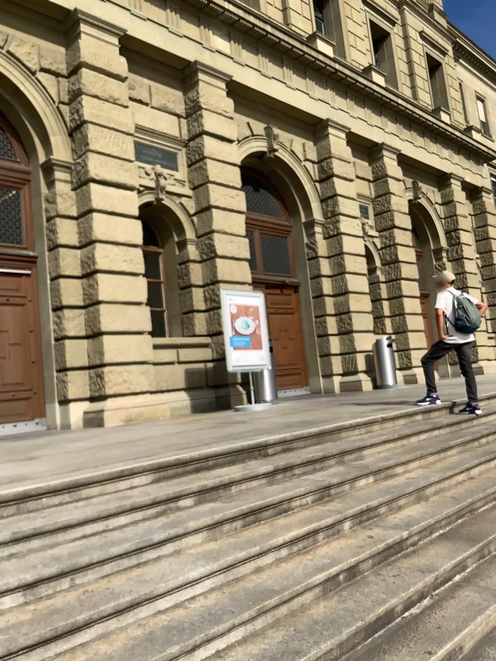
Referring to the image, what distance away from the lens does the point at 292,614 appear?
9.06 feet

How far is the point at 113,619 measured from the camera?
2449 millimetres

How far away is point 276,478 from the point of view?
413 cm

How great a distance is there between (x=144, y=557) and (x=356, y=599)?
3.73 feet

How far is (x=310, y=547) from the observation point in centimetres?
335

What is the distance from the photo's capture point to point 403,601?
9.71ft

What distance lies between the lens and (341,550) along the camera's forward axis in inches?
133

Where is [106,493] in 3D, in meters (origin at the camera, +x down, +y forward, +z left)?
(1.04, 3.42, 0.87)

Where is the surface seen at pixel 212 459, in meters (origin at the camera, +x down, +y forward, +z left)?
(1.03, 4.22, 0.27)

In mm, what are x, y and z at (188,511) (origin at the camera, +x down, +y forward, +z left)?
(1113, 3291, 345)

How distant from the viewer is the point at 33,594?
8.09ft

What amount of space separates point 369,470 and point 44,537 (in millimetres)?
2644

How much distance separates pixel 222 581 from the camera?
112 inches

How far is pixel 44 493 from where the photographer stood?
3.30 metres
